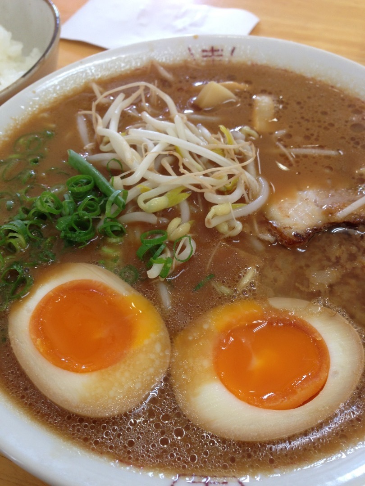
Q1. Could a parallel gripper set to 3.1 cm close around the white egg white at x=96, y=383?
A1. no

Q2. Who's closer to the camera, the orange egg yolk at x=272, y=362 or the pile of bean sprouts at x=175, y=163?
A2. the orange egg yolk

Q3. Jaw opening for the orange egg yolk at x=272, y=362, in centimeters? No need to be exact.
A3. 4 cm

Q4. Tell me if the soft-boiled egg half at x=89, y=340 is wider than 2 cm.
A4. yes

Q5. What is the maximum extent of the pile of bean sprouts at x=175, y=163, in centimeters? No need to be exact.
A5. 8 cm

